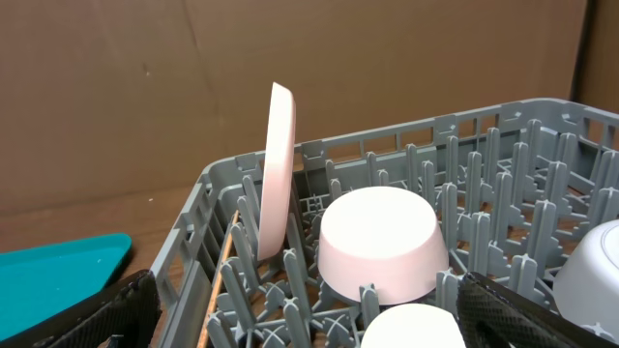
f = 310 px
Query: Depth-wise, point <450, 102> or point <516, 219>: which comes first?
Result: Point <516, 219>.
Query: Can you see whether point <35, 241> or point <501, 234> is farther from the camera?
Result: Point <35, 241> lies farther out.
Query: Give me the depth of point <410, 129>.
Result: Estimated at 433 millimeters.
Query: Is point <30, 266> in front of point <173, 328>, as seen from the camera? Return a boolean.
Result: False
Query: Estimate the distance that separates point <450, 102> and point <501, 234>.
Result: Somewhere around 346 millimeters.
